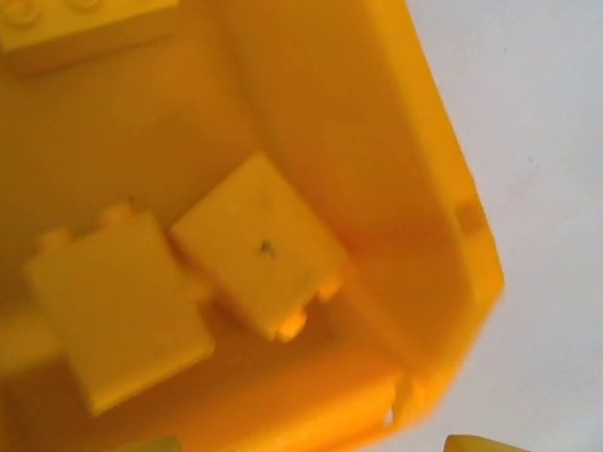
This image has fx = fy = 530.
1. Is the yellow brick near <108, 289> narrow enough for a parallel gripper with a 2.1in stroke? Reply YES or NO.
YES.
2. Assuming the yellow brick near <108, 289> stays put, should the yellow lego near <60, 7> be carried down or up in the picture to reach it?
Down.
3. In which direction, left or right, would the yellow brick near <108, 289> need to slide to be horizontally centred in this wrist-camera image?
Right.
